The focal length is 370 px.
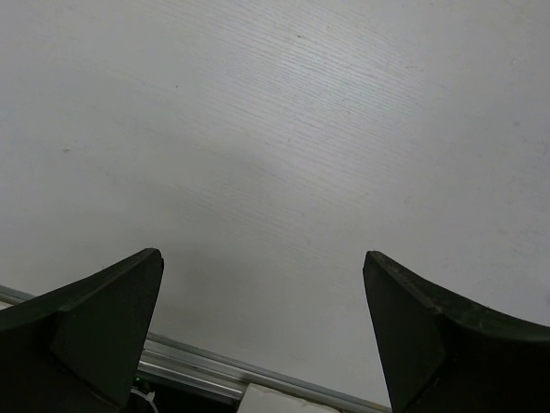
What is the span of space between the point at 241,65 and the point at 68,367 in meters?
0.273

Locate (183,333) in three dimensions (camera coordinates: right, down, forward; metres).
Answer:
(-0.086, 0.119, 0.340)

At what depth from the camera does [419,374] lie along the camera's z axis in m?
0.089

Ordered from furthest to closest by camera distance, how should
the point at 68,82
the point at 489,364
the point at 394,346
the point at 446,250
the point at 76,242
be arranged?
the point at 446,250
the point at 76,242
the point at 68,82
the point at 394,346
the point at 489,364

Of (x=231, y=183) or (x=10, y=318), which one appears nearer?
(x=10, y=318)

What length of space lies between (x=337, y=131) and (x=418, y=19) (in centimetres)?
11.6

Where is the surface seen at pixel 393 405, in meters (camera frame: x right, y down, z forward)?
(0.036, 0.061, 0.110)

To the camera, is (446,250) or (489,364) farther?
(446,250)

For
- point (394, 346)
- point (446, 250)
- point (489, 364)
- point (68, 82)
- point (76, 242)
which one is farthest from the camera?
point (446, 250)

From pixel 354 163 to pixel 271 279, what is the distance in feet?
0.425

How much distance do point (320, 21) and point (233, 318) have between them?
0.893ft

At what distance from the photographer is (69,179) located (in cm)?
31.1

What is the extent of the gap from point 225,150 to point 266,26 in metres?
0.107

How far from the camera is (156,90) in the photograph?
305mm

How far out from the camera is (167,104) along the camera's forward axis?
0.308 m

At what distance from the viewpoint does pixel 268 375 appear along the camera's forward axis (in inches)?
13.92

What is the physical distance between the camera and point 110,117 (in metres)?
0.306

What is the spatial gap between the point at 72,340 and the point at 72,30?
0.294 metres

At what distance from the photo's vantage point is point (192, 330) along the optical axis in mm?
340

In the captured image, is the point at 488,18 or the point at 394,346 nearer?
the point at 394,346

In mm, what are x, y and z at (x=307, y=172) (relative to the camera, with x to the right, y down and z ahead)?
(28, -30, 326)

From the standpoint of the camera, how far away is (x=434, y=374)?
3.20 inches

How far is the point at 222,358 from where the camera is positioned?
1.139 feet
